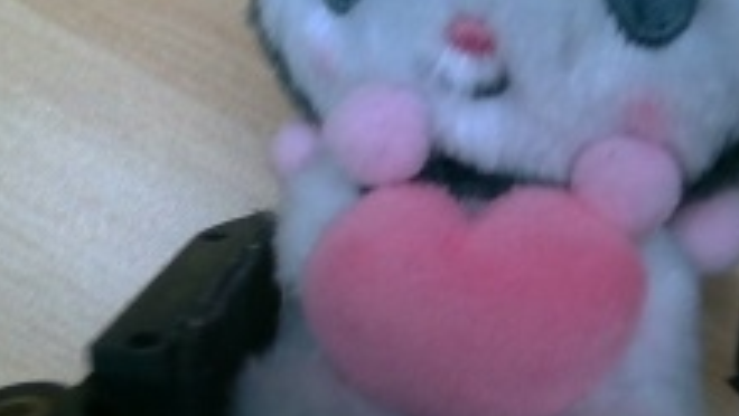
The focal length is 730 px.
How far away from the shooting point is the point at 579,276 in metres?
0.06

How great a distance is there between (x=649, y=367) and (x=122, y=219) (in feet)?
0.30

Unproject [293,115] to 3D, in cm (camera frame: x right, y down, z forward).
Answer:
(-1.2, -1.5, 11.9)

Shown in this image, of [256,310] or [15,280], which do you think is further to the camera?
[15,280]

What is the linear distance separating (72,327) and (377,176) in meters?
0.08

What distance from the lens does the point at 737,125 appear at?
0.209ft

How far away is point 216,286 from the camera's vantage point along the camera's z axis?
0.243 feet

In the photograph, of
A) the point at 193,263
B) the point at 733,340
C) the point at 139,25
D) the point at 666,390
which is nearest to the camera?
the point at 666,390

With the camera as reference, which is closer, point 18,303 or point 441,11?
point 441,11

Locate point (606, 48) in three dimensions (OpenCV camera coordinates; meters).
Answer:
(0.021, -0.014, 0.064)

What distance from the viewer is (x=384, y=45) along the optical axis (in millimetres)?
64

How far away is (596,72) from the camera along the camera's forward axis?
0.07m

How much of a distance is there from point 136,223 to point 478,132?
0.259 feet

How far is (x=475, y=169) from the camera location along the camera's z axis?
6.2 centimetres

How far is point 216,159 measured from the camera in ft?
0.40

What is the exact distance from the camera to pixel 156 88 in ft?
0.40

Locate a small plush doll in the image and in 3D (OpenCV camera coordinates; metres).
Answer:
(532,88), at (0.014, -0.010, 0.060)
